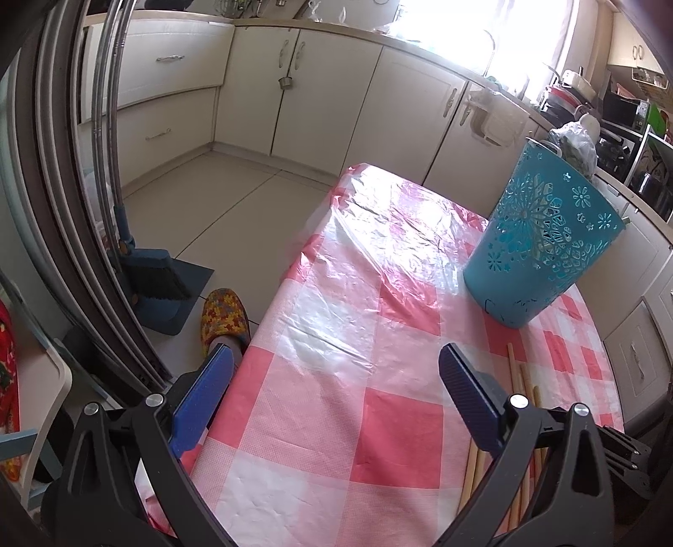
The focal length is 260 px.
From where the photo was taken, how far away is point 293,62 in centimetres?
85.0

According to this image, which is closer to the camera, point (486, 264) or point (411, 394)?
point (411, 394)

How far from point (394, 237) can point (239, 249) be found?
2.151 feet

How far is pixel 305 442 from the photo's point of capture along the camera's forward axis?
0.348 ft

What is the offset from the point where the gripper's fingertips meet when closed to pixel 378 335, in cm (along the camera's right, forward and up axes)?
(2.9, 3.9, -0.7)

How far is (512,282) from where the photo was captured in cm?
19.3

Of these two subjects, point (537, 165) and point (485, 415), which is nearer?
point (485, 415)

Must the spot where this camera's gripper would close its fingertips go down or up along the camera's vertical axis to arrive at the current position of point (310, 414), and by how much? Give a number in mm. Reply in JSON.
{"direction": "down", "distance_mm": 37}

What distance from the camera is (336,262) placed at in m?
0.205

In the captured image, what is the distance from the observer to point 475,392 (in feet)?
0.244

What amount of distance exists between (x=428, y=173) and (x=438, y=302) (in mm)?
1014

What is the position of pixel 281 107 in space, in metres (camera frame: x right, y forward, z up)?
(-0.250, 1.013, 0.771)

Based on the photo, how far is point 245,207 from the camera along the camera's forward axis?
0.959 meters

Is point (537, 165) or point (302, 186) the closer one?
point (537, 165)

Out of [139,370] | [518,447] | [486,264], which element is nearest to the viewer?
[518,447]

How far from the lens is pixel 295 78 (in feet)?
2.951

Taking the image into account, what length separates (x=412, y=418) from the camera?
0.428 feet

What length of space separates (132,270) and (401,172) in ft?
3.546

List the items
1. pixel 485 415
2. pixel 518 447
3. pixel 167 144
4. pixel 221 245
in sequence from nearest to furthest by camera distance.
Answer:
pixel 518 447
pixel 485 415
pixel 221 245
pixel 167 144

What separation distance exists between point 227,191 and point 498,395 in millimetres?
1140

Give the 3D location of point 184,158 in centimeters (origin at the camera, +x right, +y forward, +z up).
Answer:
(-76.2, 106.1, 58.3)

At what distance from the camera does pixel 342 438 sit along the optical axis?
113 millimetres

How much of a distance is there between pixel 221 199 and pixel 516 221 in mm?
1033

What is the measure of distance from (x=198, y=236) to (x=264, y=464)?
2.776 feet

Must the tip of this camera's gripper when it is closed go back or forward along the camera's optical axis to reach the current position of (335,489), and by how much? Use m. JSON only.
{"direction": "back", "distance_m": 0.039}

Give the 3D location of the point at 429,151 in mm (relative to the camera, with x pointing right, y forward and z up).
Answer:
(409, 981, 529)

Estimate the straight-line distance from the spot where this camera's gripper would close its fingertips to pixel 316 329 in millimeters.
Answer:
29
